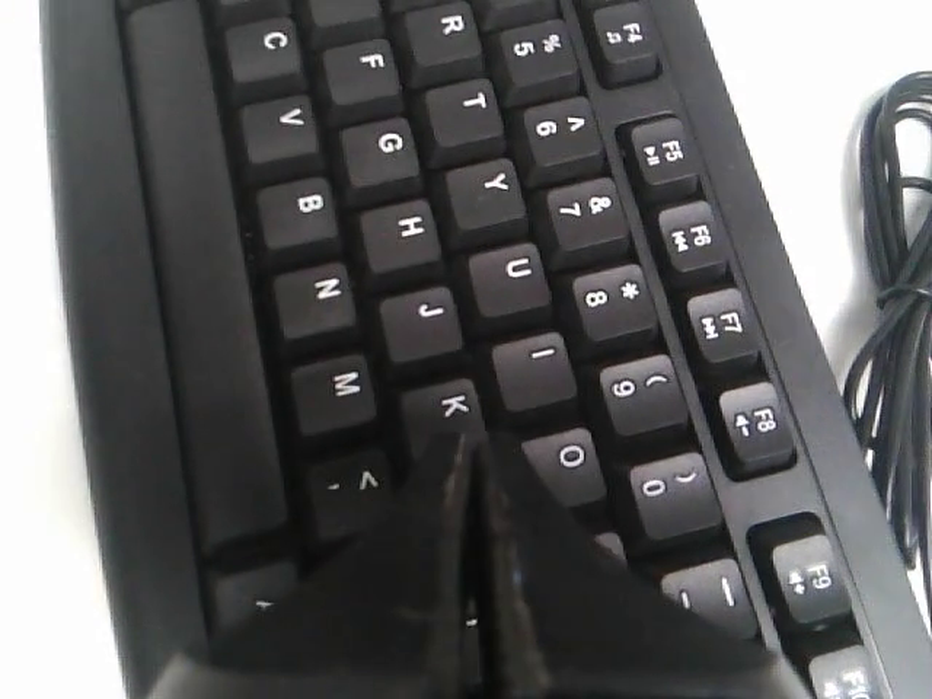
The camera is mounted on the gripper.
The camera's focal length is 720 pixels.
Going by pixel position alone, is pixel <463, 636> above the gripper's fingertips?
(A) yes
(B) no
(B)

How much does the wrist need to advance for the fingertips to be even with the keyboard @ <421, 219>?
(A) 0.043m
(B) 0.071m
(A)

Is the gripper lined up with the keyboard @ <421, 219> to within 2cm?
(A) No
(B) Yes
(A)

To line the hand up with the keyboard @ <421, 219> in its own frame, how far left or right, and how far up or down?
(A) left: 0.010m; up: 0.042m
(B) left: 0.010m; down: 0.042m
(A)

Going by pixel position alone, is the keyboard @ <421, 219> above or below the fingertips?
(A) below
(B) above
(B)

